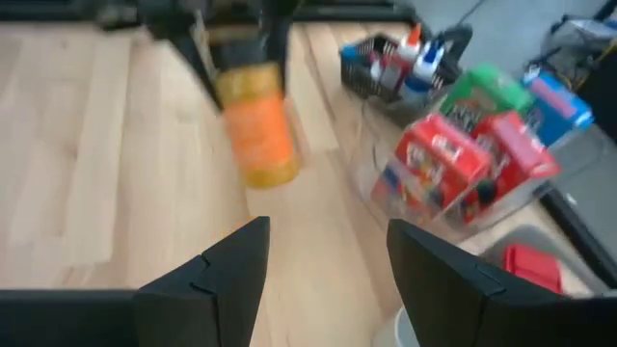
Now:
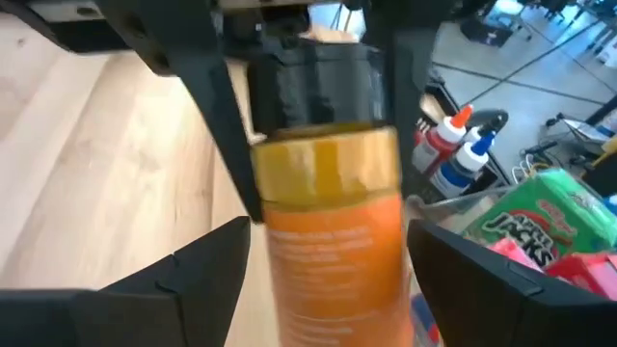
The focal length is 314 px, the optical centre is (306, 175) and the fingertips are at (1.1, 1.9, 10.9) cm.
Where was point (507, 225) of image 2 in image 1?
[455, 112]
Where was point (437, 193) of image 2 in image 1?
[404, 100]
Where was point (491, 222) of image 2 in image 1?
[445, 112]
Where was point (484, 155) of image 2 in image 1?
[433, 63]
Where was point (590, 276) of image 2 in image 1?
[492, 127]
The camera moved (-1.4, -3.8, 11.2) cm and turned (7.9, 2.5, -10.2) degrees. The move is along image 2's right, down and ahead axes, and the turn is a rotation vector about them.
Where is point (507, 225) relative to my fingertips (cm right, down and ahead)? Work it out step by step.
Match in image 1: (455, 112)
Lens distortion: small
Corrected for the turn = (455, 112) rotated by (-7.9, -2.5, 10.2) degrees = (442, 182)
Parallax in x = 442 - 507 = -65 px
Pixels from centre = 442 - 306 = 136 px
Depth = (focal length × move right - pixels from centre × move ahead) / parallax = (314 × (-1.4) - 136 × 11.2) / (-65) = (-439.6 - 1523.2) / (-65) = -1962.8 / (-65) = 30.2 cm
Right of the camera ≈ 19.6 cm
Down from the camera ≈ 4.8 cm
From the fingertips = (right, down, depth) - fingertips = (19.6, 4.8, 30.2) - (1.1, 1.9, 10.9) = (18.5, 2.9, 19.3) cm
Between the fingers? no
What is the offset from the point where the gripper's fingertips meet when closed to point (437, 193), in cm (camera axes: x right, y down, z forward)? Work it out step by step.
Match in image 1: (404, 100)
Lens distortion: small
Corrected for the turn = (404, 100) rotated by (-7.9, -2.5, 10.2) degrees = (395, 162)
Parallax in x = 395 - 437 = -42 px
Pixels from centre = 395 - 306 = 89 px
Depth = (focal length × move right - pixels from centre × move ahead) / parallax = (314 × (-1.4) - 89 × 11.2) / (-42) = (-439.6 - 996.8) / (-42) = -1436.4 / (-42) = 34.2 cm
Right of the camera = (x - centre x) × depth / focal length = (437 - 306) × 34.2 / 314 = 14.3 cm
Down from the camera = (y - centre y) × depth / focal length = (193 - 175) × 34.2 / 314 = 2.0 cm
From the fingertips = (right, down, depth) - fingertips = (14.3, 2.0, 34.2) - (1.1, 1.9, 10.9) = (13.2, 0.1, 23.3) cm
Between the fingers? no
